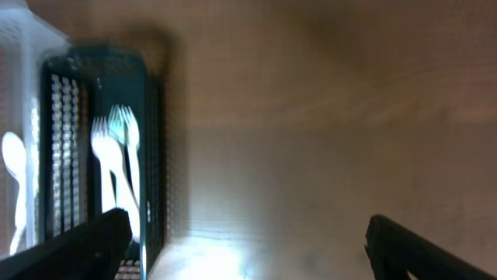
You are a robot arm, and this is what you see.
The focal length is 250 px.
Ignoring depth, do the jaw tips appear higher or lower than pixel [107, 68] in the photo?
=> lower
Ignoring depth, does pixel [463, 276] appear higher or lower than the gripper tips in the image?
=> lower
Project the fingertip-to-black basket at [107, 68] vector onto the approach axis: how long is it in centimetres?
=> 27.0 centimetres
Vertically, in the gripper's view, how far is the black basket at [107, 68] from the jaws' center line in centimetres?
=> up: 1.7 centimetres
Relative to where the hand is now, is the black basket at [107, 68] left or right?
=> left
